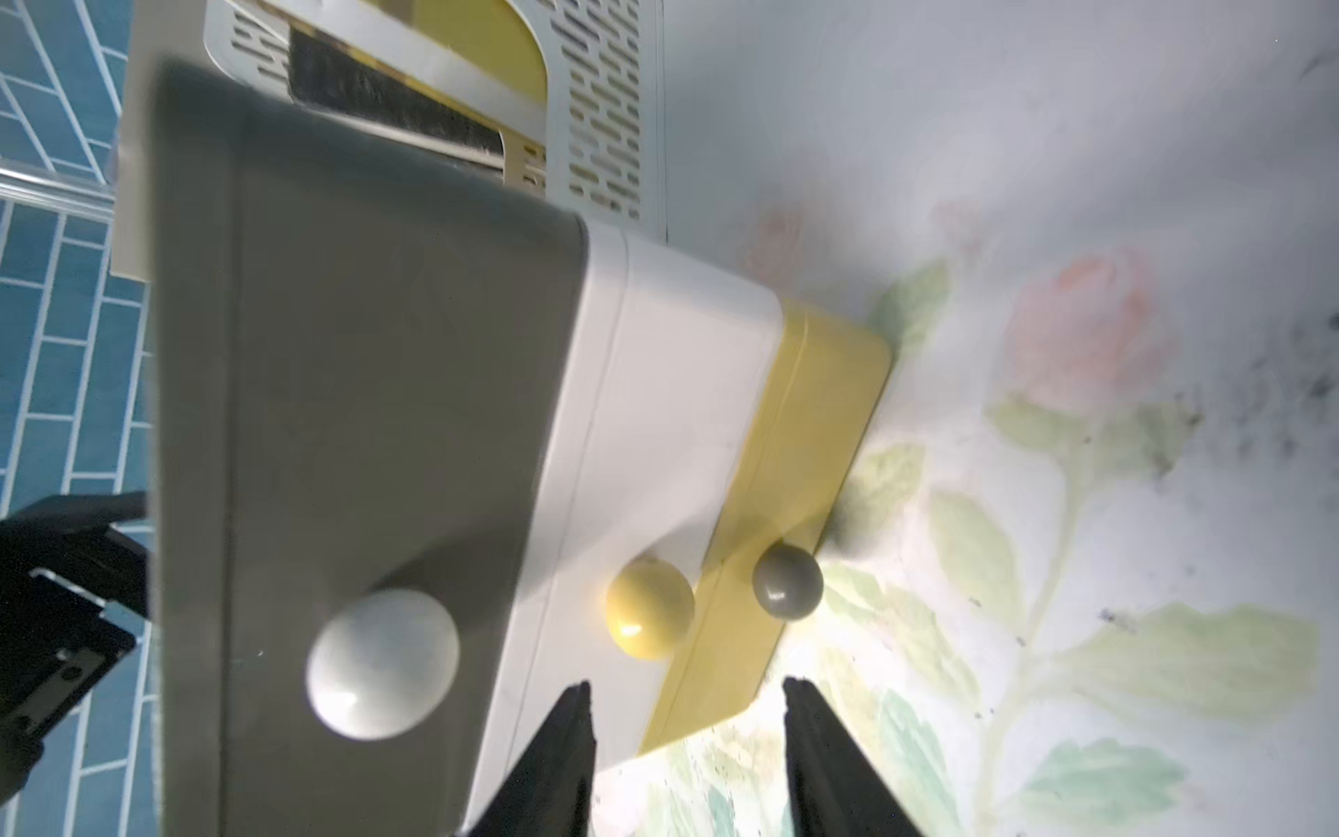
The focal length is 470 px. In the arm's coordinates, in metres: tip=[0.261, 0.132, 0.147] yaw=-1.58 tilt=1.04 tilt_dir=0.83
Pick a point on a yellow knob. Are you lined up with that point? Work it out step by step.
Yellow knob: pixel (649, 608)
Spot straight below the gripper: (961, 616)
Gap right in the picture ≈ -0.045 m
Gap up in the picture ≈ 0.008 m
Picture right, in the arm's axes = (cos(yaw), sin(yaw)) = (cos(-1.58), sin(-1.58)) = (-0.009, -1.000)
Picture up, in the arm's axes = (-sin(yaw), cos(yaw)) = (1.000, -0.009)
Move = gap right × picture right + gap up × picture up = -0.045 × (-0.009, -1.000) + 0.008 × (1.000, -0.009) = (0.008, 0.045) m
Target = tip + move = (0.261, 0.132) + (0.008, 0.045) = (0.269, 0.177) m
Length of the move = √(0.008² + 0.045²) = 0.046 m
Lined up (within 0.02 m)? 0.046 ≥ 0.02, so no
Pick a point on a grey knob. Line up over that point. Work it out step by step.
Grey knob: pixel (789, 583)
Spot straight below the gripper: (961, 616)
Gap right in the picture ≈ -0.046 m
Gap up in the picture ≈ 0.010 m
Picture right, in the arm's axes = (cos(yaw), sin(yaw)) = (cos(-1.58), sin(-1.58)) = (-0.009, -1.000)
Picture up, in the arm's axes = (-sin(yaw), cos(yaw)) = (1.000, -0.009)
Move = gap right × picture right + gap up × picture up = -0.046 × (-0.009, -1.000) + 0.010 × (1.000, -0.009) = (0.010, 0.046) m
Target = tip + move = (0.261, 0.132) + (0.010, 0.046) = (0.271, 0.178) m
Length of the move = √(0.010² + 0.046²) = 0.047 m
Lined up before moving (within 0.02 m)? 0.047 ≥ 0.02, so no
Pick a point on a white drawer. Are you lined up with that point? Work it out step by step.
White drawer: pixel (653, 362)
Spot straight below the gripper: (961, 616)
Gap right in the picture ≈ -0.026 m
Gap up in the picture ≈ 0.074 m
Picture right, in the arm's axes = (cos(yaw), sin(yaw)) = (cos(-1.58), sin(-1.58)) = (-0.009, -1.000)
Picture up, in the arm's axes = (-sin(yaw), cos(yaw)) = (1.000, -0.009)
Move = gap right × picture right + gap up × picture up = -0.026 × (-0.009, -1.000) + 0.074 × (1.000, -0.009) = (0.074, 0.025) m
Target = tip + move = (0.261, 0.132) + (0.074, 0.025) = (0.335, 0.157) m
Length of the move = √(0.074² + 0.025²) = 0.078 m
Lined up (within 0.02 m)? 0.078 ≥ 0.02, so no
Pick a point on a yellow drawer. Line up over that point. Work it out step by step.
Yellow drawer: pixel (812, 434)
Spot straight below the gripper: (961, 616)
Gap right in the picture ≈ -0.033 m
Gap up in the picture ≈ 0.064 m
Picture right, in the arm's axes = (cos(yaw), sin(yaw)) = (cos(-1.58), sin(-1.58)) = (-0.009, -1.000)
Picture up, in the arm's axes = (-sin(yaw), cos(yaw)) = (1.000, -0.009)
Move = gap right × picture right + gap up × picture up = -0.033 × (-0.009, -1.000) + 0.064 × (1.000, -0.009) = (0.064, 0.032) m
Target = tip + move = (0.261, 0.132) + (0.064, 0.032) = (0.325, 0.164) m
Length of the move = √(0.064² + 0.032²) = 0.072 m
Lined up before moving (within 0.02 m)? 0.072 ≥ 0.02, so no
